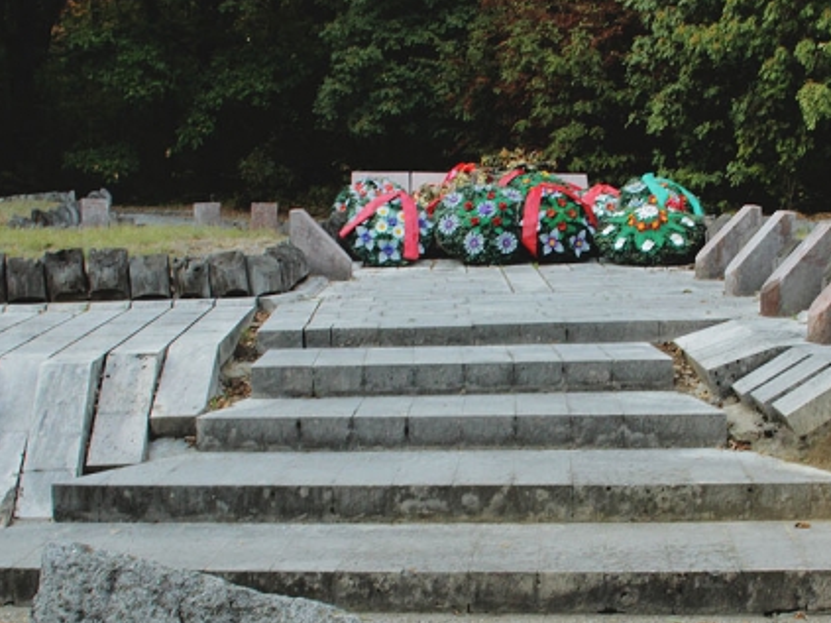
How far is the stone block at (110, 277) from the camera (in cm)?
789.8
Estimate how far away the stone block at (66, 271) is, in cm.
794.1
